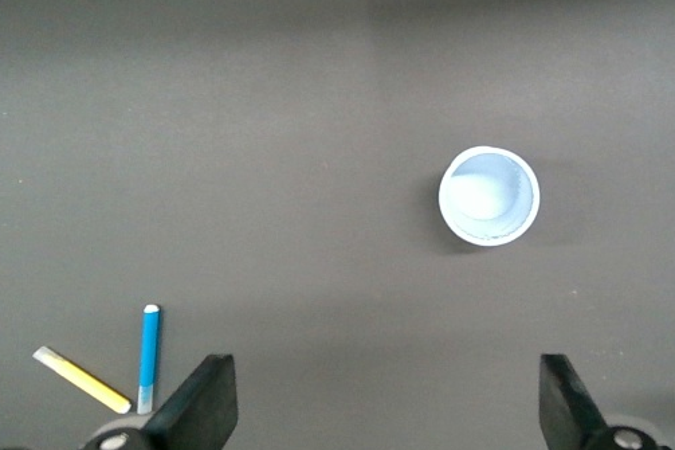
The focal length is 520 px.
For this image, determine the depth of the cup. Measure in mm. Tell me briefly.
569 millimetres.
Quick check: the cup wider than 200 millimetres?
no
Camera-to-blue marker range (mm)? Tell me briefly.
Roughly 611 millimetres from the viewpoint.
